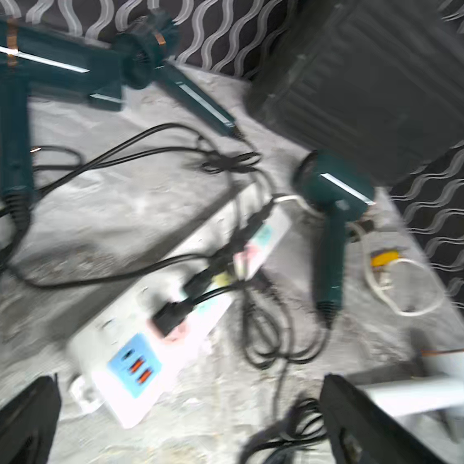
Input: how far left-right is the white power strip at (129, 361) relative to the hand
(A) left: 0.049 metres
(B) right: 0.049 metres
Output: A
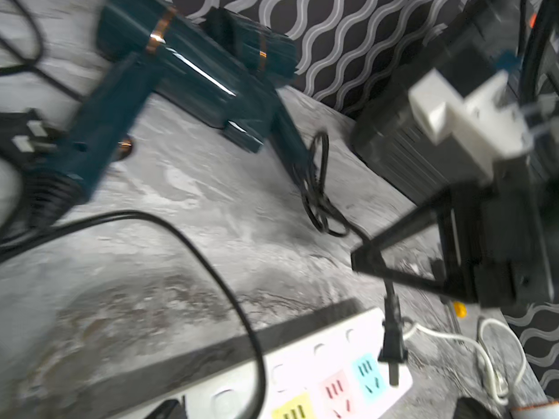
Input: how far left-right is the black plug at (392, 355) relative to the hand
(A) right: 0.060 metres
(B) left: 0.060 metres
Output: A
